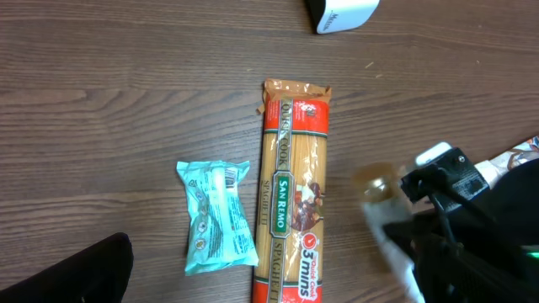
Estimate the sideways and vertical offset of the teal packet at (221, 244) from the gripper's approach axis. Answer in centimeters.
It's 5.4cm to the left and 15.5cm down in the gripper's frame.
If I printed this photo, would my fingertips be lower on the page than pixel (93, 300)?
No.
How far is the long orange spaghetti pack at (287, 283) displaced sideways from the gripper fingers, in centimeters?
Around 2.0cm to the right.
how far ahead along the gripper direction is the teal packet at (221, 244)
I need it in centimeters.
Approx. 15.8cm.
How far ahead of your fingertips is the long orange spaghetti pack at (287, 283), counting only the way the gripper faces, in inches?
5.6in in the pointing direction.
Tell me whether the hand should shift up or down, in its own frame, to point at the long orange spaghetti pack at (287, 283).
It's down.
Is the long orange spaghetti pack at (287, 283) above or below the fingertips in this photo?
In the photo, the long orange spaghetti pack at (287, 283) is below the fingertips.
